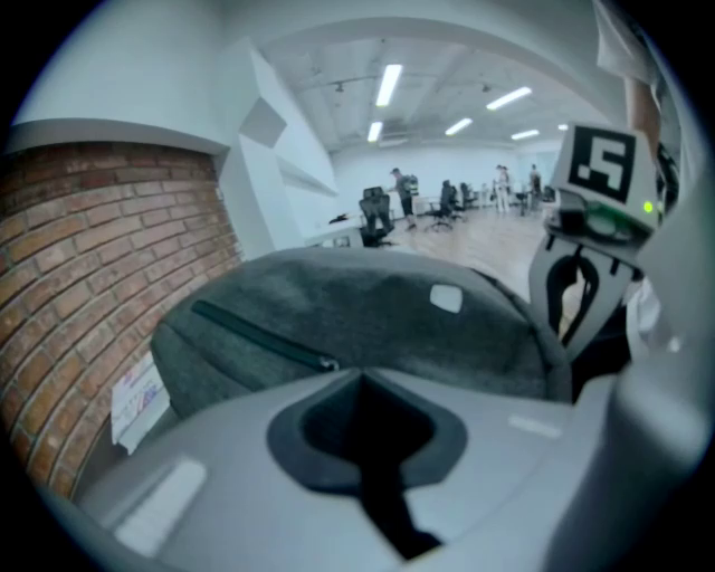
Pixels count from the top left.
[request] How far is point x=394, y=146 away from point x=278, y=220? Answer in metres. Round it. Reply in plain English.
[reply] My estimate is 4.9 m.
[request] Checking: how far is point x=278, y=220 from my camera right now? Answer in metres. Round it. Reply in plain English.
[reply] It's roughly 0.9 m from the lens.
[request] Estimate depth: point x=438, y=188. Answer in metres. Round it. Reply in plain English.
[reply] Around 4.2 m.
